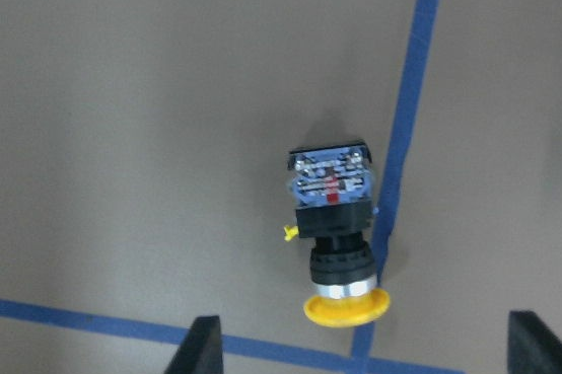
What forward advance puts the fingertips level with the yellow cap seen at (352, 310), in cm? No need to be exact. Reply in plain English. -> The forward offset of the yellow cap seen at (352, 310) from the gripper's fingertips along the approach axis is 4 centimetres.
